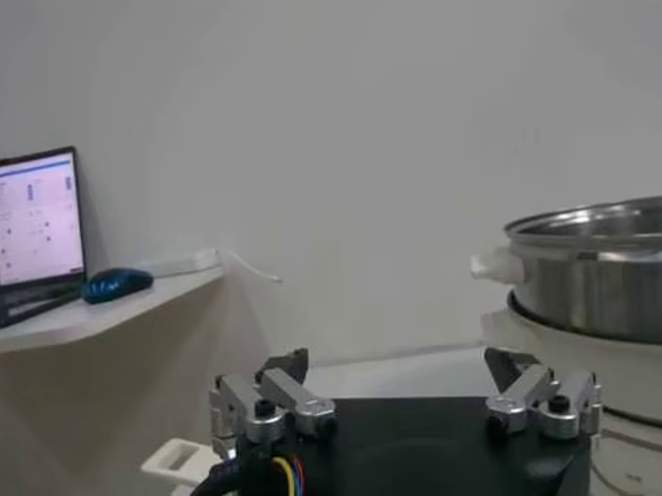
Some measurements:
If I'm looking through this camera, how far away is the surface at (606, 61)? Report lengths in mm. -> 610
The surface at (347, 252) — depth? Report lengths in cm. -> 73.7
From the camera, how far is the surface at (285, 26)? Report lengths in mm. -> 700
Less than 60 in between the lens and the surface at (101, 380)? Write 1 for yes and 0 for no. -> 1
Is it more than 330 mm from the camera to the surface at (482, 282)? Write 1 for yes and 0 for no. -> 1
